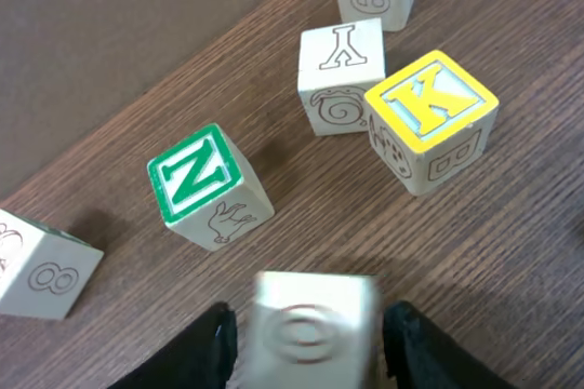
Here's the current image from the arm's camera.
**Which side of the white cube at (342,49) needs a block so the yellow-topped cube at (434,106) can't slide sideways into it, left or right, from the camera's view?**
right

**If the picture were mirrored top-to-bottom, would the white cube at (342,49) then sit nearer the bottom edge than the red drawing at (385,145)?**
yes

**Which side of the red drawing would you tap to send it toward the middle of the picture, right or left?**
right

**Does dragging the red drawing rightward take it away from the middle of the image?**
yes

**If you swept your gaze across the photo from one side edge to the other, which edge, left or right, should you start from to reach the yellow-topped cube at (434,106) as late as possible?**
left

